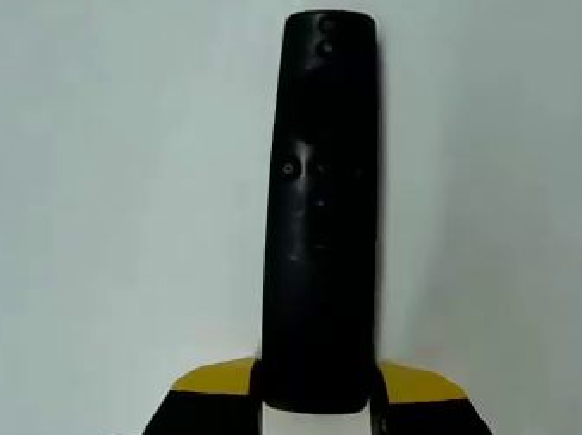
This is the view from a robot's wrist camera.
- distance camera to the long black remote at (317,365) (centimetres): 11
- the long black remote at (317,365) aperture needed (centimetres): 4
